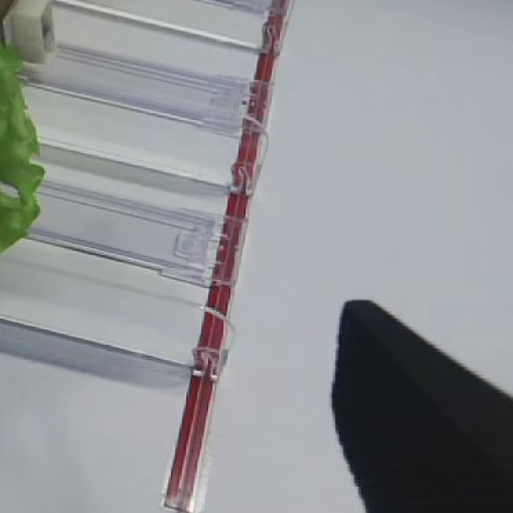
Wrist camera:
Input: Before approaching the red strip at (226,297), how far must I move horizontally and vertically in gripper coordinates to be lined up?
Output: right: 3.0 centimetres / down: 9.8 centimetres
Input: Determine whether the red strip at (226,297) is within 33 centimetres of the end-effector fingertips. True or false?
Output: true
